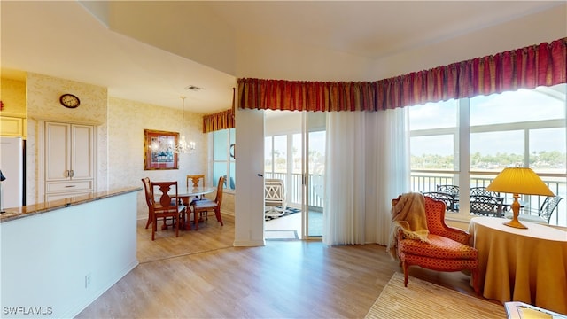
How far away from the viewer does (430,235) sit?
8.29 feet

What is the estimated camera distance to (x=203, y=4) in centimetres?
265

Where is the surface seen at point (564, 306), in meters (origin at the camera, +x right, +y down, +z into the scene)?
(2.28, 1.19, 1.74)

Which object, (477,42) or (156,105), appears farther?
(156,105)

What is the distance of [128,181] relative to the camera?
14.7ft

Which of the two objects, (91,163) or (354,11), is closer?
(354,11)

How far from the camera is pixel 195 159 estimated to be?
5637 millimetres

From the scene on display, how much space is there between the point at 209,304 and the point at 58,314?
1111 millimetres

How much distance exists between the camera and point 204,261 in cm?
277

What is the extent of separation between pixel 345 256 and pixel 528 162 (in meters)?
2.49

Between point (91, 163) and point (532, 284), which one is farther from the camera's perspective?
point (91, 163)

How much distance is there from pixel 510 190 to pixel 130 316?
354 centimetres

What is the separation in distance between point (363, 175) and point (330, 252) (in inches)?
51.4

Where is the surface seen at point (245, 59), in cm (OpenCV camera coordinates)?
(-56, -149, 323)

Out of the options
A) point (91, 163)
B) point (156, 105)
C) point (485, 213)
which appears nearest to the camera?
point (485, 213)

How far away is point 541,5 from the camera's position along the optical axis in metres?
2.31

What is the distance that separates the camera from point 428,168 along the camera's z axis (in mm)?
3203

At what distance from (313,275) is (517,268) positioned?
72.2 inches

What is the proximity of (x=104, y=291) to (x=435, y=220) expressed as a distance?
144 inches

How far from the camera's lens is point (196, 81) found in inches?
132

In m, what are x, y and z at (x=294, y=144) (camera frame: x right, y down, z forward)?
(0.31, -0.41, 6.06)

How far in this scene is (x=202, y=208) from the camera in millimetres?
4105

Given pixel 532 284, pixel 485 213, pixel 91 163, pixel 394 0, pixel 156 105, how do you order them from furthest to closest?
pixel 156 105 > pixel 91 163 > pixel 485 213 > pixel 394 0 > pixel 532 284
